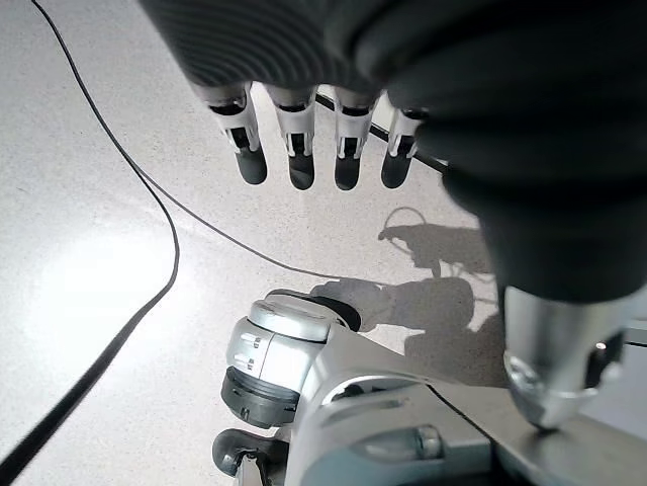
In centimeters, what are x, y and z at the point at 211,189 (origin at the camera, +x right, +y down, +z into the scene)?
(-19.1, -14.0, 55.4)

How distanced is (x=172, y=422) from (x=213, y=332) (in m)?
0.165

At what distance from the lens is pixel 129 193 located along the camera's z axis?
0.528 meters

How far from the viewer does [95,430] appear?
515 millimetres

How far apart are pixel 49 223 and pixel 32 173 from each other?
8.4 cm

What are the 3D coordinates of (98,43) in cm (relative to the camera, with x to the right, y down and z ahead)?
(-37.4, -38.2, 53.0)

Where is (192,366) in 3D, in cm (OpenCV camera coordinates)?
(-22.0, 17.1, 54.2)

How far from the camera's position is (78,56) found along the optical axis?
0.524m

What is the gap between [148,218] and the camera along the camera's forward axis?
53.2 centimetres

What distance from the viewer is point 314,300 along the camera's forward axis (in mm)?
582

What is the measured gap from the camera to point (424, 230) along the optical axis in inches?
26.38

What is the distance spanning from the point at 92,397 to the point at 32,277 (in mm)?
215

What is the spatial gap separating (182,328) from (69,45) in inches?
20.23

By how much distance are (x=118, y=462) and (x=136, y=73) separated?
65.9 cm

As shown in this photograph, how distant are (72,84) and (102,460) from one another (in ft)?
2.052

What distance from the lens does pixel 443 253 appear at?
0.674 meters

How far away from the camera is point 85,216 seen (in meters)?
0.515

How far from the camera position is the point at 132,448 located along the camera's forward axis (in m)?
0.524
